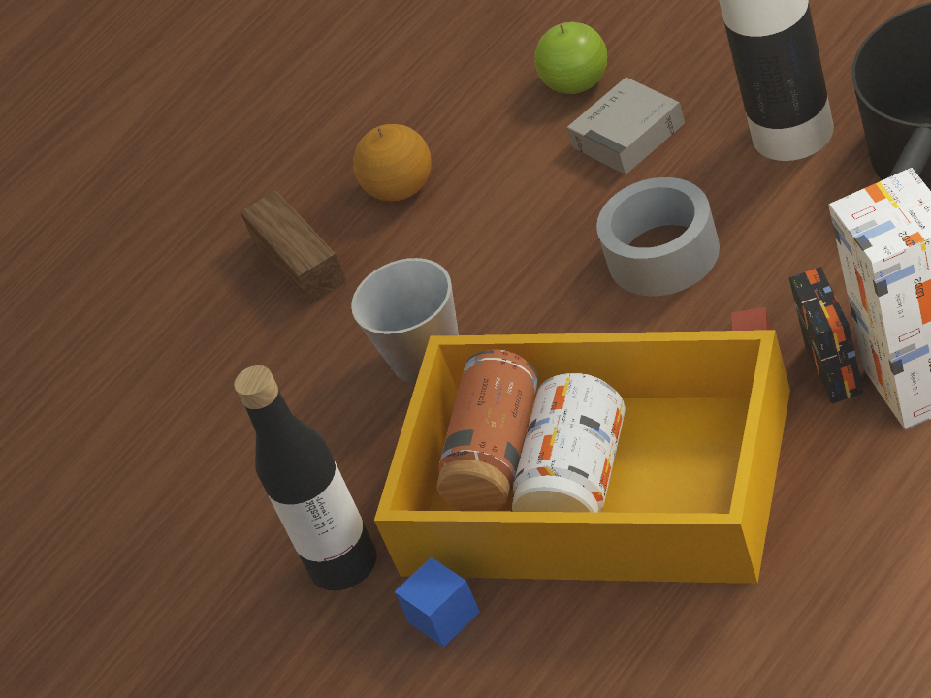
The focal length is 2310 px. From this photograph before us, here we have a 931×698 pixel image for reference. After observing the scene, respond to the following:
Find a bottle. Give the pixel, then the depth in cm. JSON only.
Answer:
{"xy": [305, 488], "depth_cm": 182.1}

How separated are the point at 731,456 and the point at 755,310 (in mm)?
141

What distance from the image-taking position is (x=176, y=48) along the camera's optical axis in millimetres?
2493

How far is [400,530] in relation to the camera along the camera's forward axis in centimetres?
185.6

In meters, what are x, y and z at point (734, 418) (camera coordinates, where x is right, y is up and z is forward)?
(0.224, -0.058, 1.921)

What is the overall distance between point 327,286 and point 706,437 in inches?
16.91

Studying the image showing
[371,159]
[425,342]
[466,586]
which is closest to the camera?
[466,586]

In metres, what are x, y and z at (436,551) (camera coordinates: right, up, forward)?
(-0.023, -0.164, 1.866)

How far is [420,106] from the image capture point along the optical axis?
2316 millimetres

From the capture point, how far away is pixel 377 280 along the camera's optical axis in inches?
80.58

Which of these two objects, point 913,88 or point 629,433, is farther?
point 913,88

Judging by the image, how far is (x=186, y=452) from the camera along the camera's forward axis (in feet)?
6.79

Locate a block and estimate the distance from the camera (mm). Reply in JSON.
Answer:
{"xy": [293, 246], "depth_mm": 2160}

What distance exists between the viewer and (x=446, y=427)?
1.98m

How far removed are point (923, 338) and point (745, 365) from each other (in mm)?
163

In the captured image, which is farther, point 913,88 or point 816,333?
point 913,88

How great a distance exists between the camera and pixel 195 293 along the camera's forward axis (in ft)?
7.26

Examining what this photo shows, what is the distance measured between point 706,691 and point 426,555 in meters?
0.27

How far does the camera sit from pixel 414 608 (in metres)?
1.83
